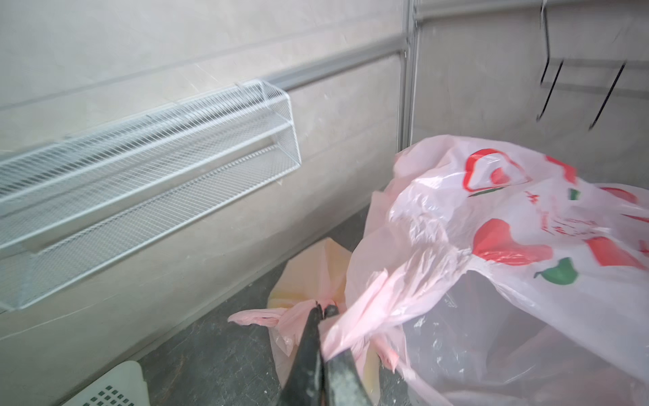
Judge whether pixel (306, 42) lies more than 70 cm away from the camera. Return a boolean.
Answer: false
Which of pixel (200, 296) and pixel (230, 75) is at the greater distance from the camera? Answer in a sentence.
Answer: Pixel (200, 296) is the farther one.
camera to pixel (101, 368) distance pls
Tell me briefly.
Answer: Depth: 49.7 cm.
